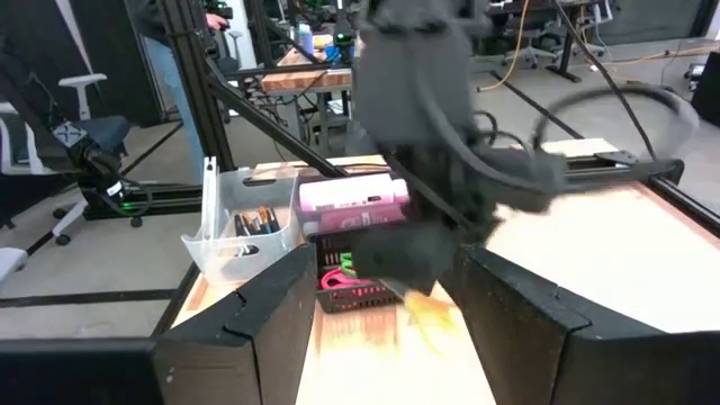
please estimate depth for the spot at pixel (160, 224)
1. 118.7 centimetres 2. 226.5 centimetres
2
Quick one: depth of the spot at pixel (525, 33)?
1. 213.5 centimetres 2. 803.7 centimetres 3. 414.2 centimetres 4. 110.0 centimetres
3
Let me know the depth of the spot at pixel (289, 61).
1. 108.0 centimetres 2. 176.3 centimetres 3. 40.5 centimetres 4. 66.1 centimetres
2
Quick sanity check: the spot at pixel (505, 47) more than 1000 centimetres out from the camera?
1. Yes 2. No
2
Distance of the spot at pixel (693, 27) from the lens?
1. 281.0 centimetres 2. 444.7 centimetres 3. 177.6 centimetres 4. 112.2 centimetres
2
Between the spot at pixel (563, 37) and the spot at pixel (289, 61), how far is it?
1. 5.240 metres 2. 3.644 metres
2
